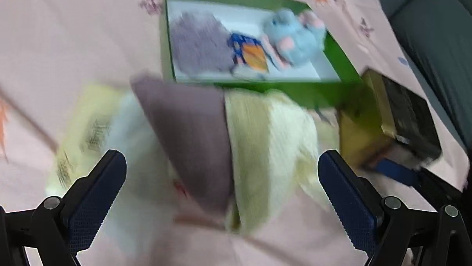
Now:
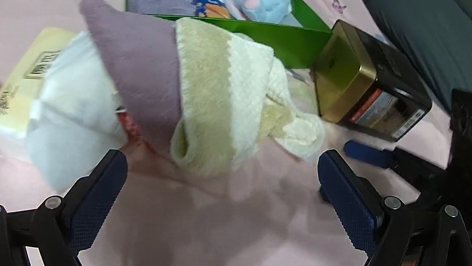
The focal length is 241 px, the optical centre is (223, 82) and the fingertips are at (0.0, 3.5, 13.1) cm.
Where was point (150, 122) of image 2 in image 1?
[204, 192]
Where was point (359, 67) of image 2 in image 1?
[381, 127]
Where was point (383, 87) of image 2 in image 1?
[400, 143]
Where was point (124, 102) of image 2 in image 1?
[180, 176]
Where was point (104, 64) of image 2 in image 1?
[159, 139]
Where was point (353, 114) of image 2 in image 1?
[373, 161]
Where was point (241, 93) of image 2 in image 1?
[279, 160]
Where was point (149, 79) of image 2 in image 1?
[202, 154]
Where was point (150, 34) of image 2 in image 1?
[201, 109]
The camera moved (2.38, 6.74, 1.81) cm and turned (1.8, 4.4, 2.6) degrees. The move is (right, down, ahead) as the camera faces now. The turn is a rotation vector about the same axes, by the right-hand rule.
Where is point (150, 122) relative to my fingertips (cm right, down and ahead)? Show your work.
Same point in image 1: (204, 192)
Lens distortion: too large to triangulate
Depth ≈ 13.7 cm
Right of the camera ≈ -4.3 cm
Down from the camera ≈ 2.3 cm
Offset = (right, down, depth) - fingertips = (-4.3, 2.3, 13.7) - (0.0, 3.5, 13.1) = (-4.3, -1.2, 0.6) cm
If I closed now, would that point be between the fingertips? maybe
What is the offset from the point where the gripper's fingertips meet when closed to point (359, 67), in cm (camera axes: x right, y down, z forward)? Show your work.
Same point in image 1: (381, 127)
Lens distortion: too large to triangulate
Depth ≈ 22.5 cm
Right of the camera ≈ 14.4 cm
Down from the camera ≈ -1.6 cm
Offset = (right, down, depth) - fingertips = (14.4, -1.6, 22.5) - (0.0, 3.5, 13.1) = (14.4, -5.1, 9.4) cm
If I closed now, would that point be between the fingertips? no
